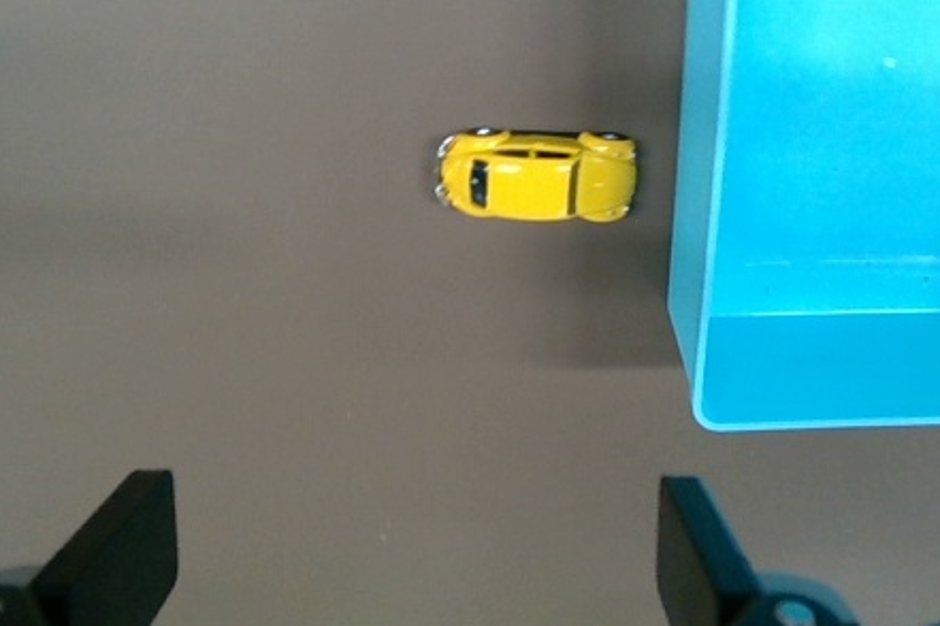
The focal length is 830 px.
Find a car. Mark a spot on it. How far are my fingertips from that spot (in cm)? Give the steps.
Where the fingertips would meet: pixel (423, 494), depth ≈ 16.4 cm
Car: pixel (536, 177), depth ≈ 43.5 cm
Ahead = object depth - fingertip depth = 43.5 - 16.4 = 27.1 cm
Right of the fingertips ≈ 4.1 cm
Down from the fingertips ≈ -6.9 cm
Distance = √(ahead² + right² + down²) = √(27.1² + 4.1² + (-6.9)²) = 28.3 cm
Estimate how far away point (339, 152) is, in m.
0.458
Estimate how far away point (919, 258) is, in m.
0.486
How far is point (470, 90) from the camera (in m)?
0.448
